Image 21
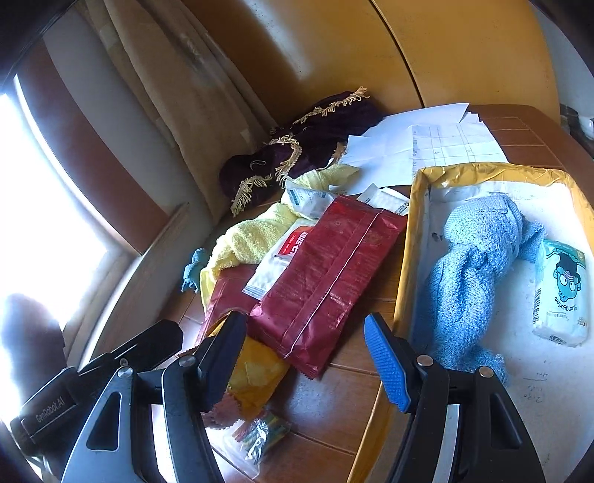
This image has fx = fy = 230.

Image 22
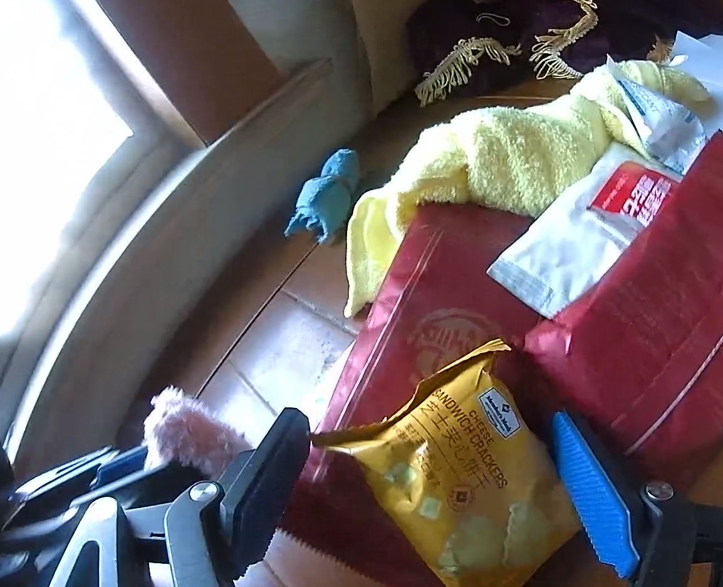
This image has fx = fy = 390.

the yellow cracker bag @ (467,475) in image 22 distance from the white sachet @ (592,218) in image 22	0.112 meters
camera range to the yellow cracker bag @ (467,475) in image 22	0.089 meters
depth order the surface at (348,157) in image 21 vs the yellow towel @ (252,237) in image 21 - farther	the surface at (348,157) in image 21
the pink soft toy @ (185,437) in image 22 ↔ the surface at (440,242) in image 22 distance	0.126 meters
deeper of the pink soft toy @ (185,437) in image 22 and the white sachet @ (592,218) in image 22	the white sachet
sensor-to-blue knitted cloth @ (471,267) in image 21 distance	0.112 meters
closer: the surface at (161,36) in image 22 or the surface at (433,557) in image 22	the surface at (433,557) in image 22
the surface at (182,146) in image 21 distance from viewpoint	0.364 meters
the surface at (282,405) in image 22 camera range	0.209 meters
